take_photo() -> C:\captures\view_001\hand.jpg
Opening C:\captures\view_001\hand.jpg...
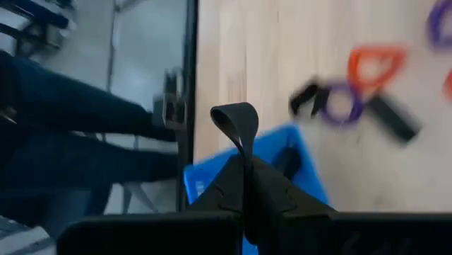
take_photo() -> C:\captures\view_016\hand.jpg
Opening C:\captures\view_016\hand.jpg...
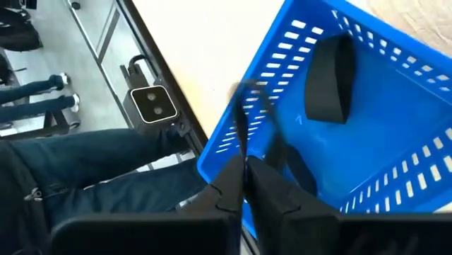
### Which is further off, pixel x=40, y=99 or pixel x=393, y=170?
pixel x=40, y=99

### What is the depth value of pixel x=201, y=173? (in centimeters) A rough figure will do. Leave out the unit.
19

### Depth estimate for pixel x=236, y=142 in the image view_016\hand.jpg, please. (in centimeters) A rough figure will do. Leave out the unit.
20

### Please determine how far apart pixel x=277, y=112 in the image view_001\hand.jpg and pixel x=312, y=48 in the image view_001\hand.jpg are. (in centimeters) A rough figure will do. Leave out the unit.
9

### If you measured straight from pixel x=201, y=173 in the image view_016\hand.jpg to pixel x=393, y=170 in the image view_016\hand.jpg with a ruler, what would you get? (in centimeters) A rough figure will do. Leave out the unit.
14

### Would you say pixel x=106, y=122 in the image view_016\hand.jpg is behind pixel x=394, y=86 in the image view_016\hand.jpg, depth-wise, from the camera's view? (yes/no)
Yes.

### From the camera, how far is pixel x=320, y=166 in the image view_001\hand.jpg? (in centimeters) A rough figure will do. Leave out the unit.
26

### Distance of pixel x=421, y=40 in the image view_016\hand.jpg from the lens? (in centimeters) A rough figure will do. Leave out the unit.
13

